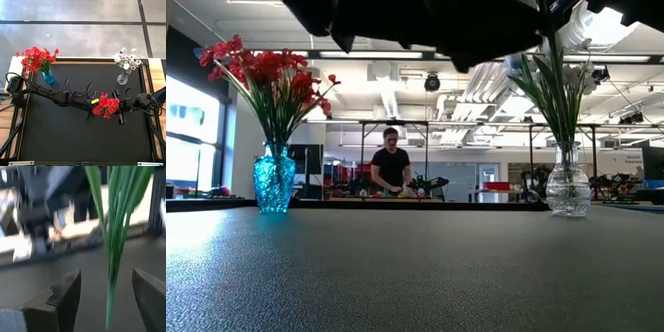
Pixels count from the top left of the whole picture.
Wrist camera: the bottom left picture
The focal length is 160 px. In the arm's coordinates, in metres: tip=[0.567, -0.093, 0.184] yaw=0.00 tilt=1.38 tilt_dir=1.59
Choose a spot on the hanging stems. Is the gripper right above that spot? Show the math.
Hanging stems: pixel (116, 234)
Spot straight below the gripper: (108, 276)
Offset right in the picture ≈ 0.007 m
Offset up in the picture ≈ -0.002 m
Picture right, in the arm's axes = (cos(yaw), sin(yaw)) = (cos(0.00), sin(0.00)) = (1.000, 0.000)
Picture up, in the arm's axes = (-sin(yaw), cos(yaw)) = (0.000, 1.000)
Move = offset right * picture right + offset up * picture up = 0.007 * (1.000, 0.000) + (-0.002) * (0.000, 1.000) = (0.007, -0.002) m
New position = tip + move = (0.567, -0.093) + (0.007, -0.002) = (0.574, -0.095) m
Distance to move = sqrt(0.007^2 + (-0.002)^2) = 0.007 m
Lined up (within 0.02 m)? 0.007 < 0.02, so yes
